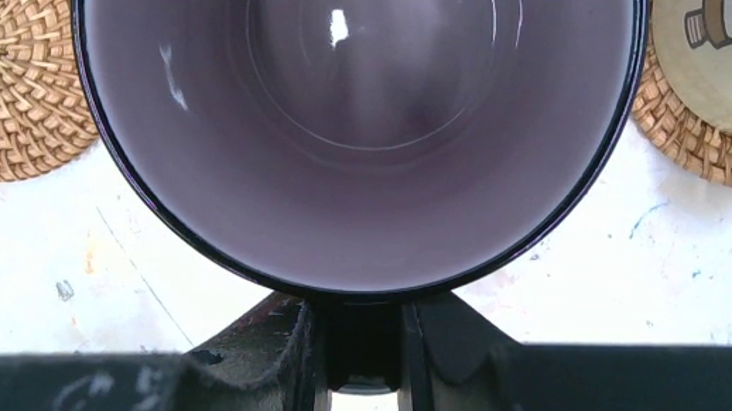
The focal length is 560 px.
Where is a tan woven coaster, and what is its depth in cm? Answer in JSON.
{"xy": [12, 119], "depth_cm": 18.4}
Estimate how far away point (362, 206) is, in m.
0.112
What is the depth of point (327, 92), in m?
0.137
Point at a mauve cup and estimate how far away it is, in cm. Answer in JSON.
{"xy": [361, 45], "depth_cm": 13.6}
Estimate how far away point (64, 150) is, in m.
0.186
